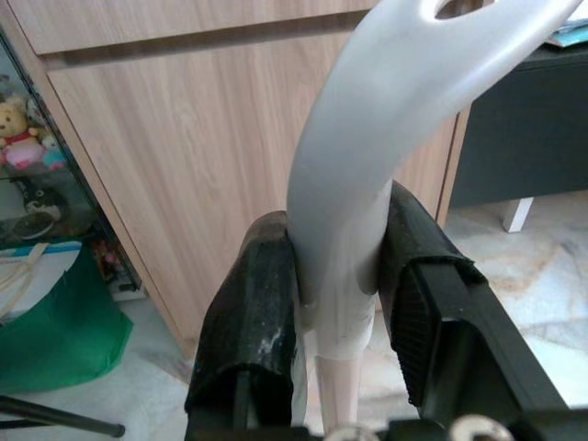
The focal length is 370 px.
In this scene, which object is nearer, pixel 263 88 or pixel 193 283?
pixel 263 88

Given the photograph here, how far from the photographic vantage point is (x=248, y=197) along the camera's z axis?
0.598m

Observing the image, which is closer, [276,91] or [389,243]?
[389,243]

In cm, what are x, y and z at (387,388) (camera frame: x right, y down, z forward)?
(19.4, 36.7, 77.7)

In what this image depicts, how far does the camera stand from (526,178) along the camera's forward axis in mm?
846

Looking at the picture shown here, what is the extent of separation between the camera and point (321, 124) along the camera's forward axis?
62mm

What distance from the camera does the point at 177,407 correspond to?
791 mm

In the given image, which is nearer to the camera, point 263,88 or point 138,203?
point 263,88

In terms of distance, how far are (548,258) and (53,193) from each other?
137.1 cm

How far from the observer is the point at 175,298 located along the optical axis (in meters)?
0.740

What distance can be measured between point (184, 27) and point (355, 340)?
43.8cm

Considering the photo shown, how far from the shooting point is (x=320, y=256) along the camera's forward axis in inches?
2.84

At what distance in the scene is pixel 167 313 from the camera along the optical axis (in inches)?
29.88

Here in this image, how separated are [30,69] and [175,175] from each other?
212 mm

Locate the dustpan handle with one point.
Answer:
(367, 156)

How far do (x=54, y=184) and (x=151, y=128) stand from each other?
2.289 feet

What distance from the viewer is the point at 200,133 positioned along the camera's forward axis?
0.518 metres

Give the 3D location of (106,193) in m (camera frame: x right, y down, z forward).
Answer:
(-0.287, -0.031, 0.563)
